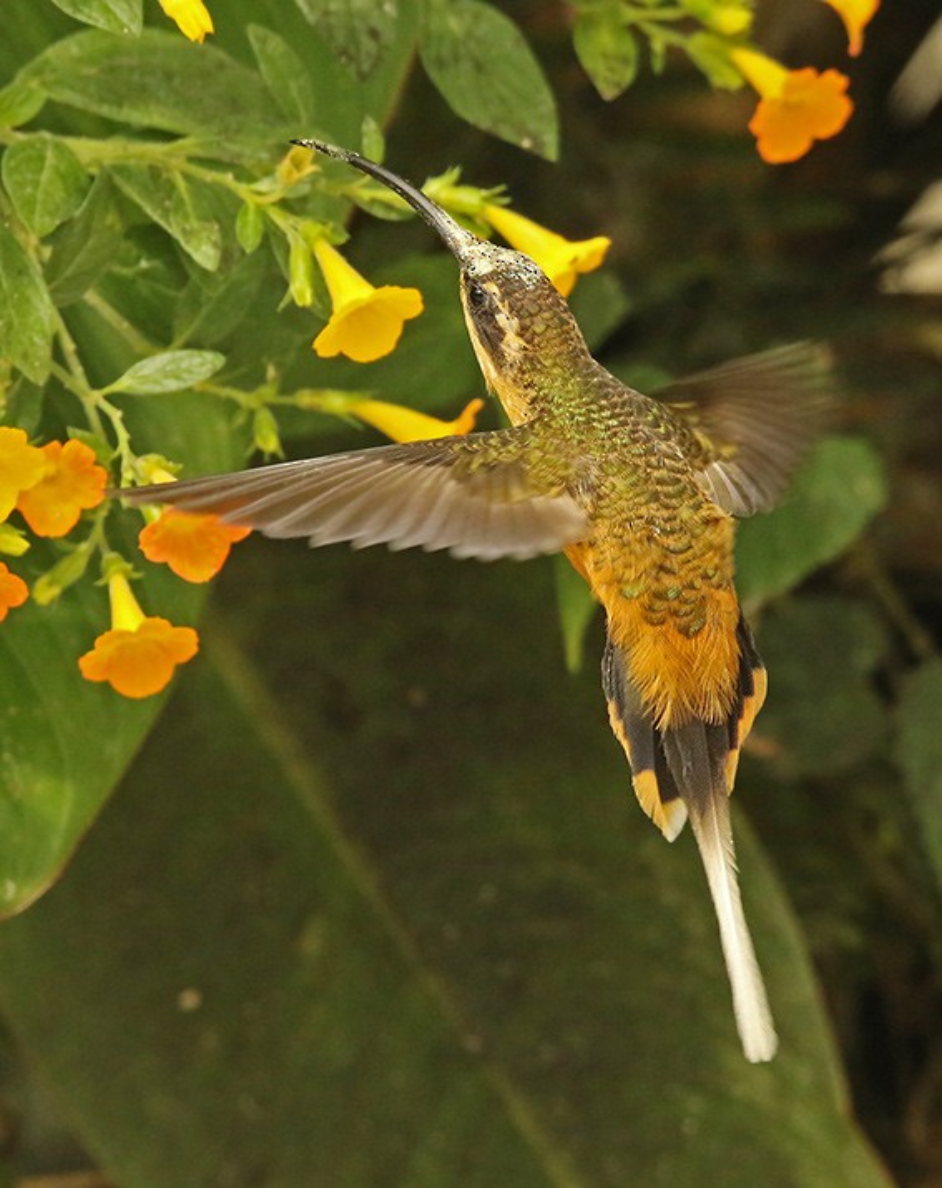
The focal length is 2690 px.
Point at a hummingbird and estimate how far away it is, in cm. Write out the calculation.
Location: (600, 519)
Edges: (308, 140), (773, 1050)
Apparent span = sqrt((773 - 308)^2 + (1050 - 140)^2) = 1022 px
True span: about 15.3 cm
Depth = focal length * true span / apparent span = 2690 * 15.3 / 1022 = 40.3 cm
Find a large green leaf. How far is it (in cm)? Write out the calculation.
Location: (160, 87)
Edges: (30, 63), (283, 117)
Apparent span = sqrt((283 - 30)^2 + (117 - 63)^2) = 259 px
True span: about 3.7 cm
Depth = focal length * true span / apparent span = 2690 * 3.7 / 259 = 38.4 cm
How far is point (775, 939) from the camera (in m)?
0.542
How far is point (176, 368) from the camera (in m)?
0.369
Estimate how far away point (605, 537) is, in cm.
40.3
